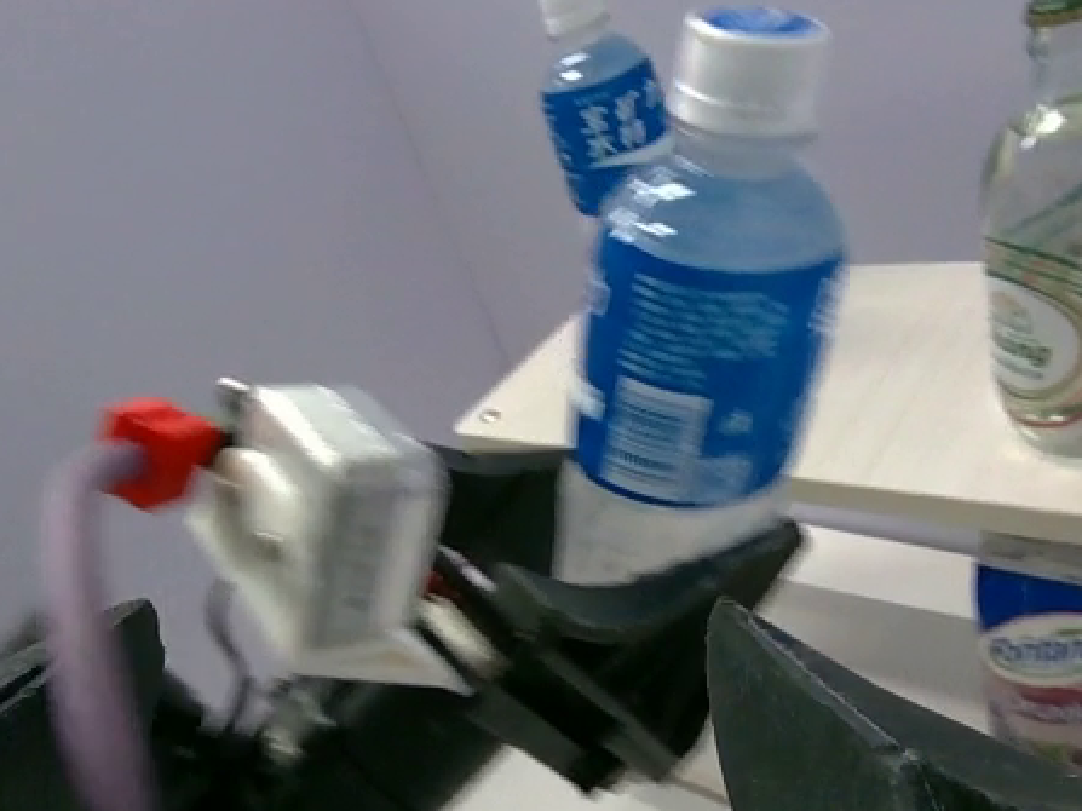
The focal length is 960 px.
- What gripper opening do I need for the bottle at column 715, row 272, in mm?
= 59
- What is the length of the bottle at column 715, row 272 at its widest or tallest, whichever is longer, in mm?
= 138
